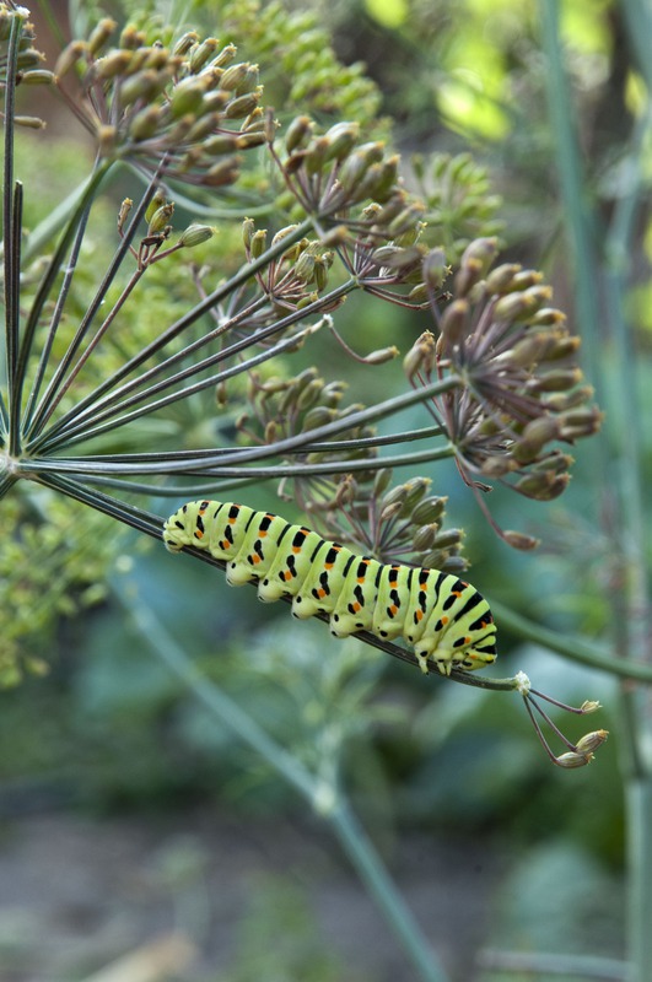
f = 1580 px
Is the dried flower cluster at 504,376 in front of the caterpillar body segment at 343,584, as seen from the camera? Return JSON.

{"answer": true}

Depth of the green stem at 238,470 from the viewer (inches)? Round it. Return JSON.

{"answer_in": 7}

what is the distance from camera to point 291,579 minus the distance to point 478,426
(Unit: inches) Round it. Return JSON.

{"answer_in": 1}

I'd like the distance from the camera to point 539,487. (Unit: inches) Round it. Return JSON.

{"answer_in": 7}

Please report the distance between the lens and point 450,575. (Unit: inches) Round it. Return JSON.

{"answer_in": 8}

